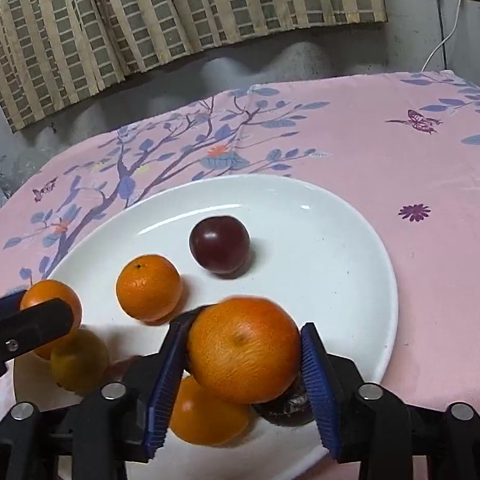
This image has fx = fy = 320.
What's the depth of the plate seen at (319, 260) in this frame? The image puts the plate seen at (319, 260) at a depth of 210 mm.
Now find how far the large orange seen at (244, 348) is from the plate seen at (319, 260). The actual distance between the plate seen at (319, 260) and the large orange seen at (244, 348) is close to 120 mm.
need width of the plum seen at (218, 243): The real-world width of the plum seen at (218, 243) is close to 41 mm.
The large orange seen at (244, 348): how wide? The width of the large orange seen at (244, 348) is 41 mm.
